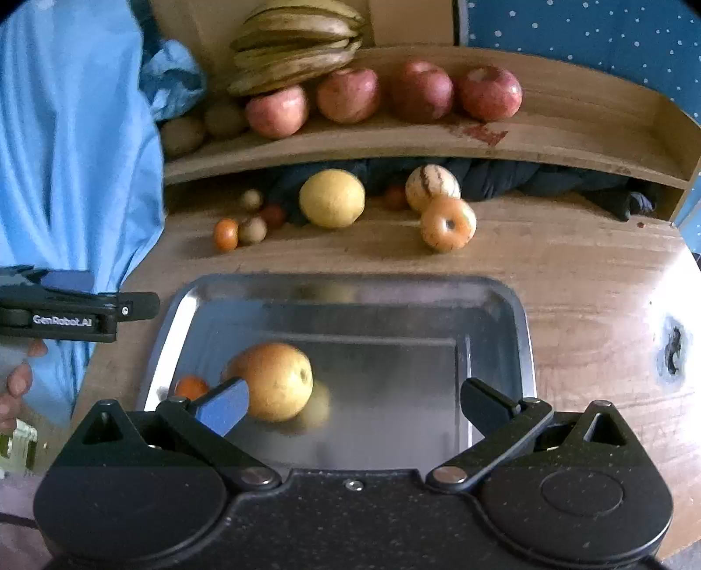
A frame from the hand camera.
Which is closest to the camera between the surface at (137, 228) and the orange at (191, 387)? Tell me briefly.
It looks like the orange at (191, 387) is nearer.
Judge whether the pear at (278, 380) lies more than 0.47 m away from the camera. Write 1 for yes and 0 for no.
0
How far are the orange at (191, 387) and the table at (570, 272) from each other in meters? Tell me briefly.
I get 0.331 m.
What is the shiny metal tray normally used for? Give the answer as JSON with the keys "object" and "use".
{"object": "metal tray", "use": "holding or carrying food and other items"}
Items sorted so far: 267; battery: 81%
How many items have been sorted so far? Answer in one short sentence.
So far, 267 items have been sorted.
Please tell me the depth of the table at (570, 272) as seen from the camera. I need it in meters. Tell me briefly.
0.251 m or so.
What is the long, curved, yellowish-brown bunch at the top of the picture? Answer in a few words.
A bunch of bananas.
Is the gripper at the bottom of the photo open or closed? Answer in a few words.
It is open.
